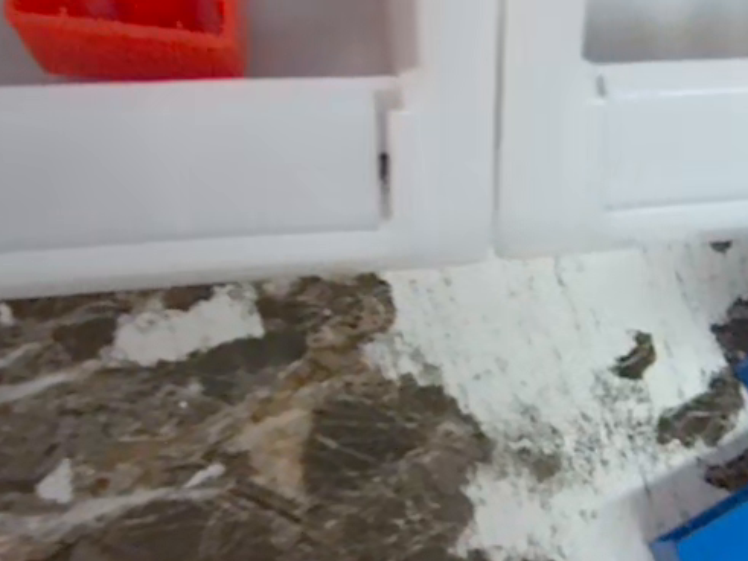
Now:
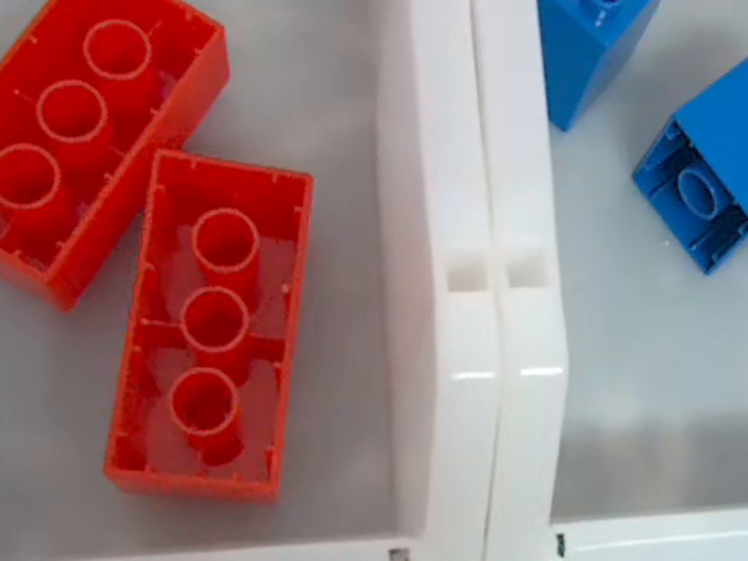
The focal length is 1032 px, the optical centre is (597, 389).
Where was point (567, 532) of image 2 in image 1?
[608, 75]
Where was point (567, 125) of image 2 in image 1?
out of view
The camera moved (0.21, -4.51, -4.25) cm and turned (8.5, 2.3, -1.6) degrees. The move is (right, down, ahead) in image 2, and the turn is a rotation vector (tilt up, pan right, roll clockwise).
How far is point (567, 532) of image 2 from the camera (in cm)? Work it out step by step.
In image 1: (608, 75)
Lens distortion: small, but non-square pixels can throw off triangulation
Depth ≈ 19.5 cm
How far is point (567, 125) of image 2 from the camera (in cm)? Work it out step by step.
In image 1: out of view, so can't triangulate
Depth ≈ 25.7 cm
